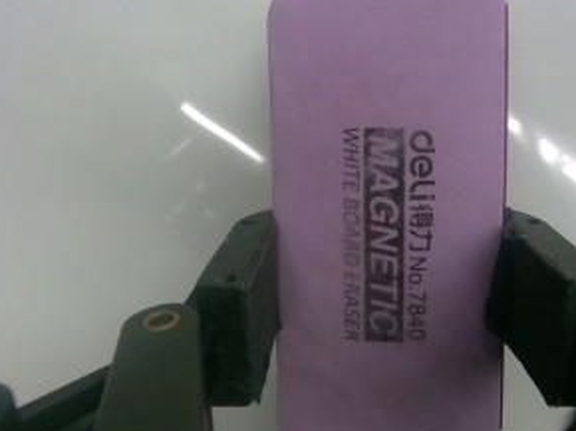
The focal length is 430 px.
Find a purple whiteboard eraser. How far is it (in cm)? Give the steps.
Location: (386, 46)
Edge pixels: (277, 218), (501, 218)
Size in the image = 501 - 277 = 224 px
Actual size: about 4.6 cm
Distance from the camera = focal length * actual size / size in the image = 430 * 4.6 / 224 = 8.8 cm
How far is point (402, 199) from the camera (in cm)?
8.8
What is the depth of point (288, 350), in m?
0.09
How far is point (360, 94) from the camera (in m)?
0.08
